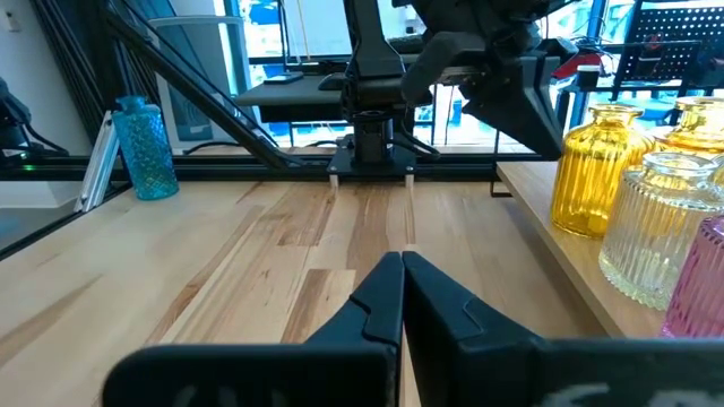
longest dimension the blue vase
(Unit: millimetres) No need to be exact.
It's 136 mm long.

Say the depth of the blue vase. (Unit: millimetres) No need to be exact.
Around 469 mm.

